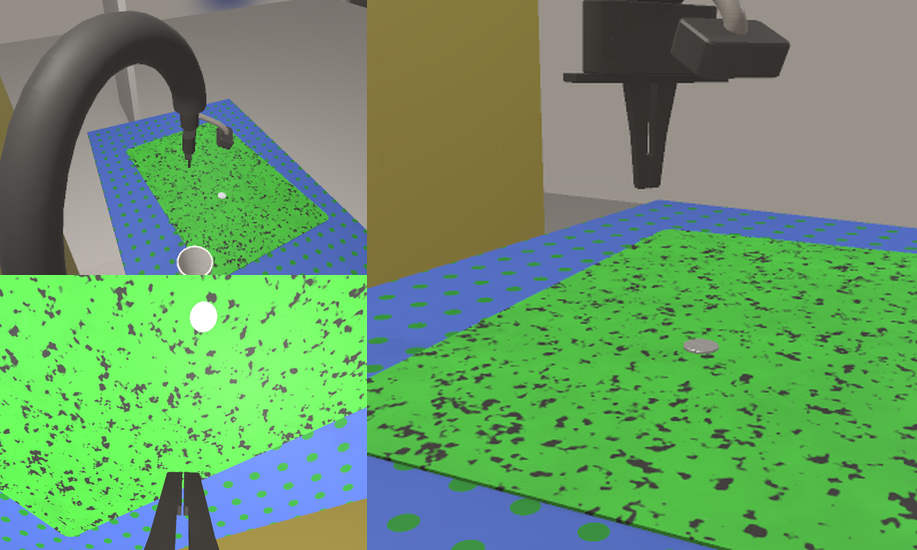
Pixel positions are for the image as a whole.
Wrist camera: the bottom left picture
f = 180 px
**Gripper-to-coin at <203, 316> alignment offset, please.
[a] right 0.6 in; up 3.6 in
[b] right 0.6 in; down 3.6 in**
a

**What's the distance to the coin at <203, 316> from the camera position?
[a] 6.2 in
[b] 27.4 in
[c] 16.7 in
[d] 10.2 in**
a

